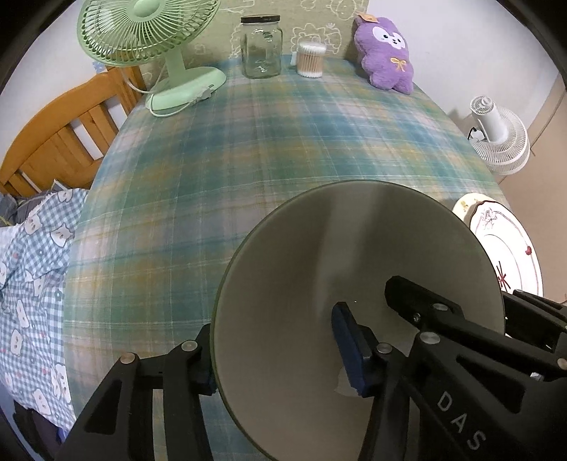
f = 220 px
how far away is the spot at <442, 261> from the camera in this shot
Answer in cm.
=> 9.2
how far away is the spot at <161, 120> from the camera in this shot
Answer in cm.
=> 27.1
how far away is the spot at <154, 218> from the camera in this shot
Answer in cm.
=> 19.6
how far away is the spot at <298, 264> from the camera in this shot
Answer in cm.
=> 10.2
how far away is the spot at <309, 361> from the camera in this shot
Answer in cm.
=> 10.4
how far away is the spot at <190, 303> from the camera in this shot
Answer in cm.
=> 16.6
